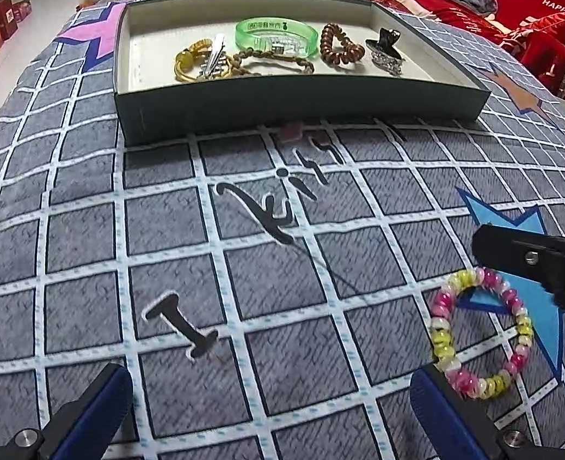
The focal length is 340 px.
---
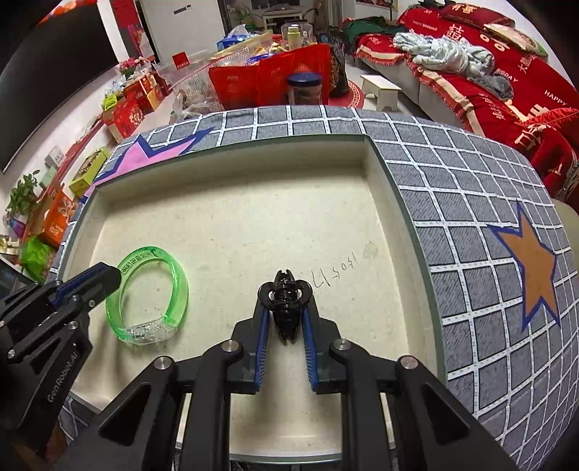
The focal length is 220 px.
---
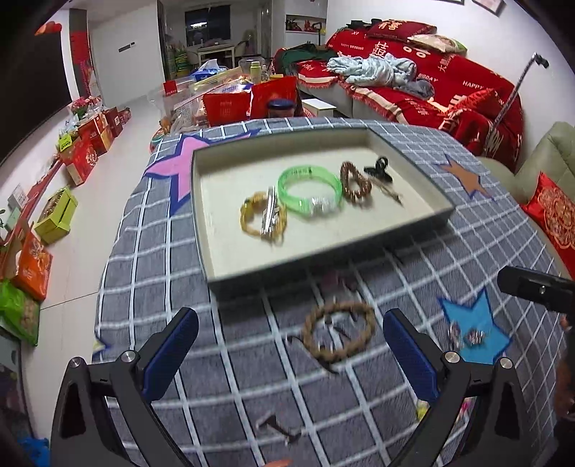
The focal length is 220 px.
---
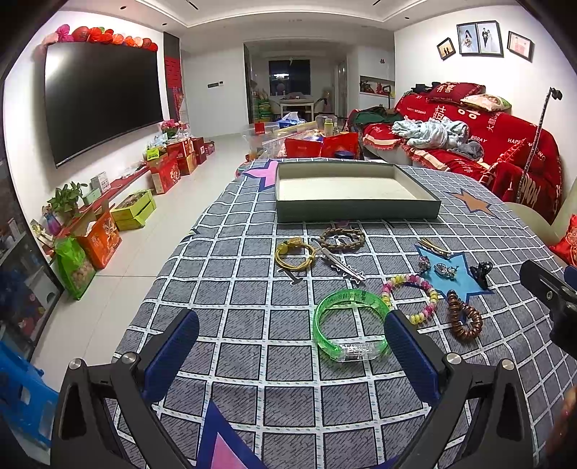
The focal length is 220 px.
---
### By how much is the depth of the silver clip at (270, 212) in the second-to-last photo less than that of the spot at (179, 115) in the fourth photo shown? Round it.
263 cm

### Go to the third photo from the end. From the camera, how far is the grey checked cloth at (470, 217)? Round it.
15 cm

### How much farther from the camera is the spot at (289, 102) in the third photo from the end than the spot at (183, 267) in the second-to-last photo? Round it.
32 cm

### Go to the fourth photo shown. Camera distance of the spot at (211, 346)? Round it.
18 cm

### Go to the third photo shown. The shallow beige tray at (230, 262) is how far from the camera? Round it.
20 cm

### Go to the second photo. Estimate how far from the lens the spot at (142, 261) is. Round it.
15 cm

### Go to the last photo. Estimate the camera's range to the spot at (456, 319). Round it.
17 cm

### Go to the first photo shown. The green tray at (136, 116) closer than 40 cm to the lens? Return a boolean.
True

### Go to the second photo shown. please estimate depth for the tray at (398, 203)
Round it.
13 cm

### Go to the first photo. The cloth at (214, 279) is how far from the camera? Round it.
14 cm

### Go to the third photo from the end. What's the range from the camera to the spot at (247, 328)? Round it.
9 cm

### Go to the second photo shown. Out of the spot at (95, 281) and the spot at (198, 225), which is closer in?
The spot at (95, 281)

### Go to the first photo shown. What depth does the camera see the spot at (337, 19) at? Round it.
35 cm

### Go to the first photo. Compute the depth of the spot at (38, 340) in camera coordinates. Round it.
11 cm

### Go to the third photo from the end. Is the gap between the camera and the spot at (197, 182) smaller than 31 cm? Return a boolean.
True

